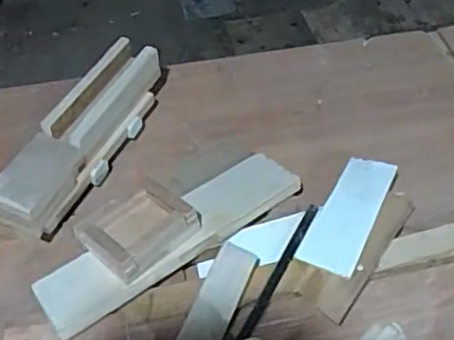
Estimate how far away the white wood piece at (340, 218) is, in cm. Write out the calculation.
Endpoints: (370, 160), (322, 269)
Real size: about 14.4 cm
Size in pixels = sqrt((370 - 322)^2 + (269 - 160)^2) = 119 px
Focal length: about 610 px
Distance = focal length * real size / size in pixels = 610 * 14.4 / 119 = 73.8 cm
